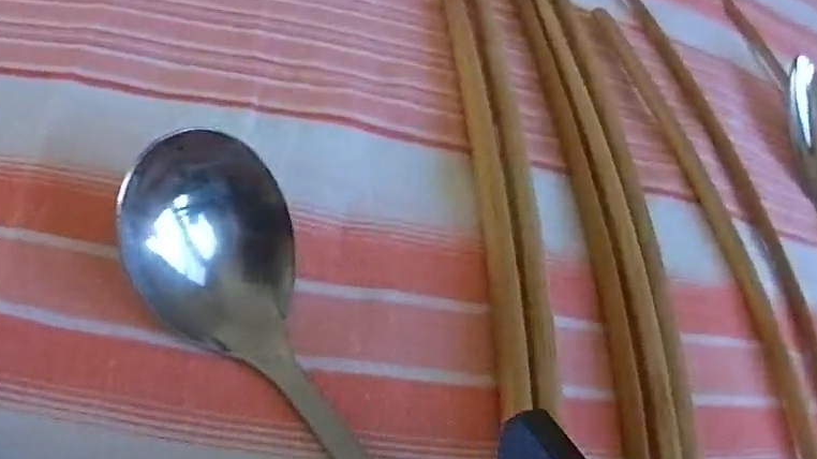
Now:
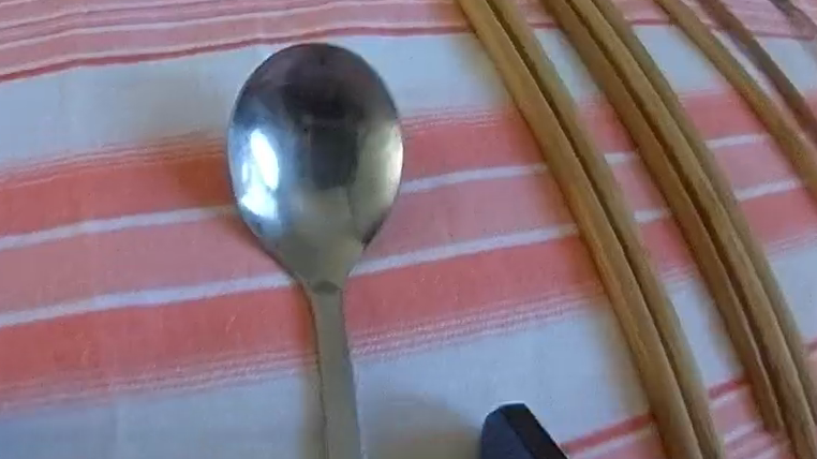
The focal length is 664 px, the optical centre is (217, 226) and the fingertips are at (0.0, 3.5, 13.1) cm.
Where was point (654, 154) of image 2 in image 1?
[619, 331]
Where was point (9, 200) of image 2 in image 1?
out of view
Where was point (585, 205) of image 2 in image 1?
[513, 361]
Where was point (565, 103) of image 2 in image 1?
[534, 251]
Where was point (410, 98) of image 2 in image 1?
[376, 202]
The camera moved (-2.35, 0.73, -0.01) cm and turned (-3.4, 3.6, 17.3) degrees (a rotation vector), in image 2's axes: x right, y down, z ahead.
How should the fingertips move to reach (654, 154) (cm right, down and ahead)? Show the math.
In image 1: (619, 331)
Lens distortion: too large to triangulate
Depth by eye ≈ 14.5 cm
Right of the camera ≈ 11.4 cm
Down from the camera ≈ -1.9 cm
Offset = (right, down, depth) - fingertips = (11.4, -1.9, 14.5) - (0.0, 3.5, 13.1) = (11.4, -5.4, 1.4) cm
Is that point where the fingertips would close? no
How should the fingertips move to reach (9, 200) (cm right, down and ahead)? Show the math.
In image 1: out of view, so can't triangulate
Depth by eye ≈ 13.8 cm
Right of the camera ≈ -4.5 cm
Down from the camera ≈ -0.6 cm
Offset = (right, down, depth) - fingertips = (-4.5, -0.6, 13.8) - (0.0, 3.5, 13.1) = (-4.5, -4.1, 0.7) cm
Is that point where the fingertips would close? no
